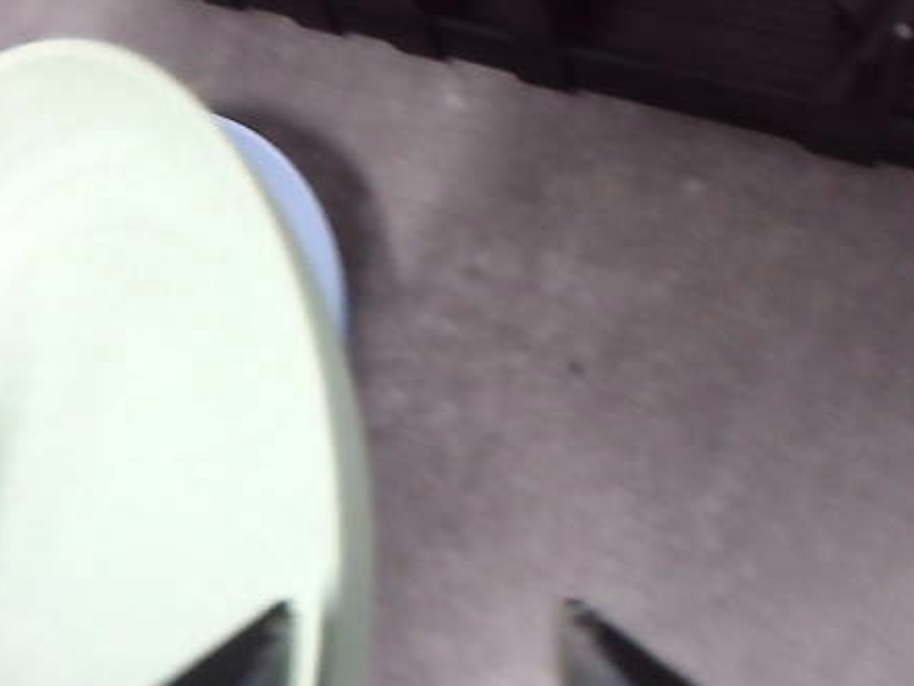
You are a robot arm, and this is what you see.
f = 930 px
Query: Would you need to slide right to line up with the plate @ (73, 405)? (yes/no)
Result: No.
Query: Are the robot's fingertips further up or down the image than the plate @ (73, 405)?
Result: Down.
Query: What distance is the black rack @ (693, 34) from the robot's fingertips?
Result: Around 28.0 centimeters.
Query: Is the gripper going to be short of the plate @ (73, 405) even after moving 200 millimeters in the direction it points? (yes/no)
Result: No.
